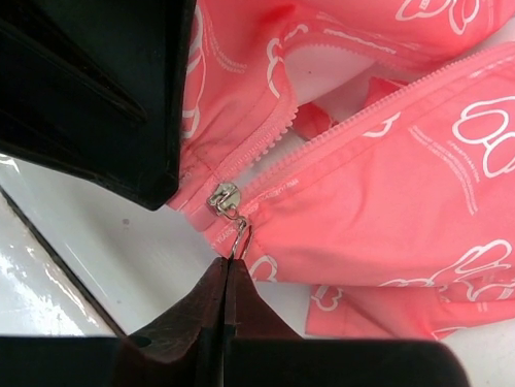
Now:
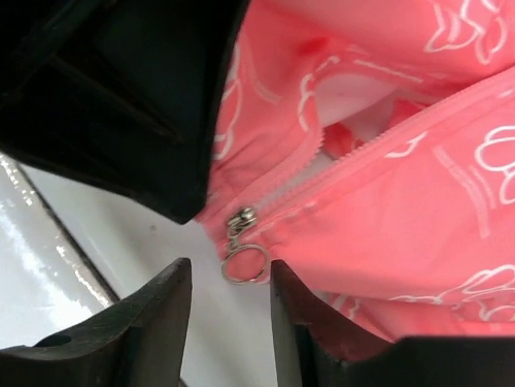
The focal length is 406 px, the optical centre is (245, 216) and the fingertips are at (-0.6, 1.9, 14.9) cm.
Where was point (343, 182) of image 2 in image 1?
[324, 160]
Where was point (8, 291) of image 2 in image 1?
out of view
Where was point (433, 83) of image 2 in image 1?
[407, 55]
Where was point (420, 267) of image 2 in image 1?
[411, 248]
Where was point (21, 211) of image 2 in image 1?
out of view
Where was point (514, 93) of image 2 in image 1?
[486, 72]
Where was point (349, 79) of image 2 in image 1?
[320, 52]
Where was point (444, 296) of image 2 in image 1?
[436, 277]
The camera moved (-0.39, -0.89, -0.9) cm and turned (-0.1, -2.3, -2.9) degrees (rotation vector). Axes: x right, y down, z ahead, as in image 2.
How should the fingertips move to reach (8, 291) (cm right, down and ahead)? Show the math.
In image 1: out of view, so can't triangulate
Depth by eye ~ 25.9 cm
Right of the camera ~ -15.3 cm
Down from the camera ~ 4.8 cm
From the fingertips = (right, down, depth) - fingertips = (-15.3, 4.8, 25.9) - (-0.6, 1.9, 14.9) = (-14.7, 2.9, 11.0) cm
Is that point where the fingertips would close? no
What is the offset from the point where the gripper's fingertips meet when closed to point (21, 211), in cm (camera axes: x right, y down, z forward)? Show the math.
In image 1: out of view, so can't triangulate
Depth by eye ~ 26.2 cm
Right of the camera ~ -14.6 cm
Down from the camera ~ -0.4 cm
From the fingertips = (right, down, depth) - fingertips = (-14.6, -0.4, 26.2) - (-0.6, 1.9, 14.9) = (-14.0, -2.3, 11.3) cm
Is that point where the fingertips would close? no
